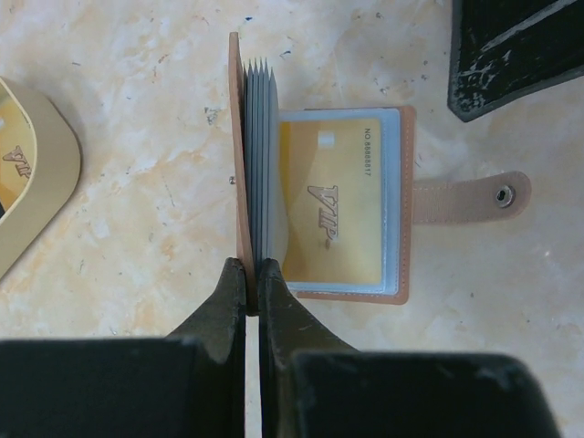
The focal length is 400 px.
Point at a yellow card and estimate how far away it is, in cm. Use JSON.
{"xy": [328, 148], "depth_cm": 20.7}
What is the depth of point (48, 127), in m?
0.25
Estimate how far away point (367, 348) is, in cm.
21.2
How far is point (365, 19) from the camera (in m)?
0.21
